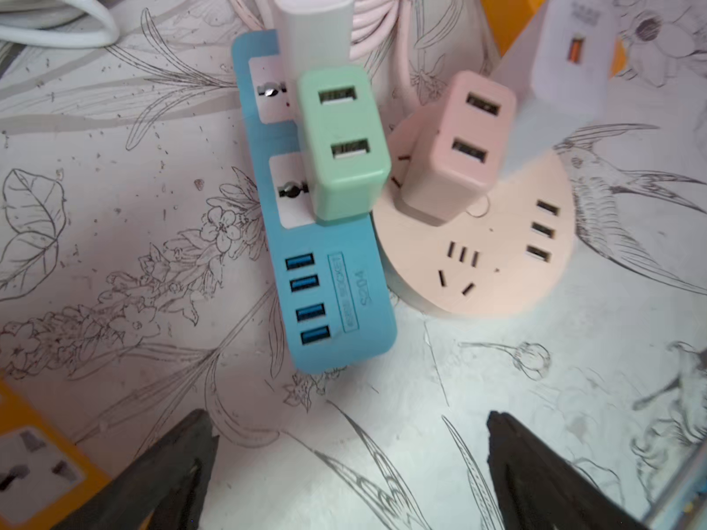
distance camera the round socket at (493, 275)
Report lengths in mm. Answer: 143 millimetres
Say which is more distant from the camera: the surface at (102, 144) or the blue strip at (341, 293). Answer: the surface at (102, 144)
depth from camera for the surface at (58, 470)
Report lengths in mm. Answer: 125 millimetres
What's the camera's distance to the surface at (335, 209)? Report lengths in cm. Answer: 11.1 centimetres
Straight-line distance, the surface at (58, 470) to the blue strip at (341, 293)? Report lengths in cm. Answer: 13.6 centimetres
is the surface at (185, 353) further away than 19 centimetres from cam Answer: no
